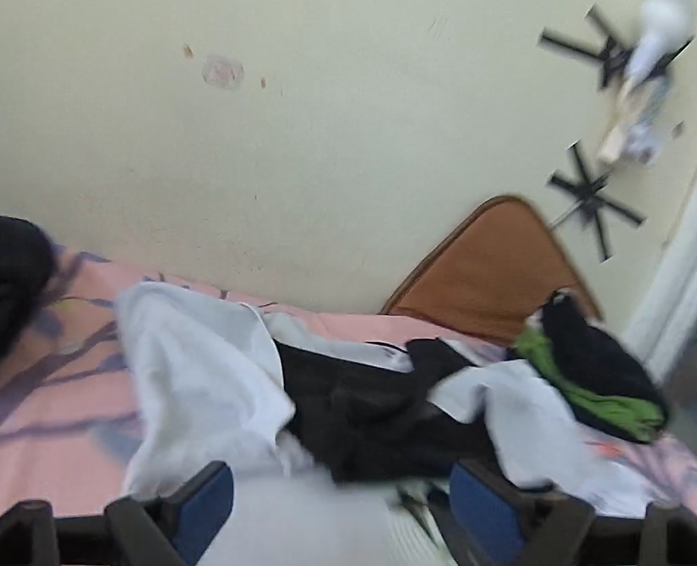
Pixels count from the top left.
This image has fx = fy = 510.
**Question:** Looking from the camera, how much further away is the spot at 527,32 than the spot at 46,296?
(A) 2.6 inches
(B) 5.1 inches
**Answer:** B

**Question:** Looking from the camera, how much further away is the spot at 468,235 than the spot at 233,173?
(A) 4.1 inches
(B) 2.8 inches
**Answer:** A

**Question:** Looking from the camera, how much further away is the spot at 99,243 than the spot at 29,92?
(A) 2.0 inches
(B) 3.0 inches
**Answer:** B

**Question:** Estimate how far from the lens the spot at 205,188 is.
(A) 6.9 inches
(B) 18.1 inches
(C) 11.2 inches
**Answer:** B

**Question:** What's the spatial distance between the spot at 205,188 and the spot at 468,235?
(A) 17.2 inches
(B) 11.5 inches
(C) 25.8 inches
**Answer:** B

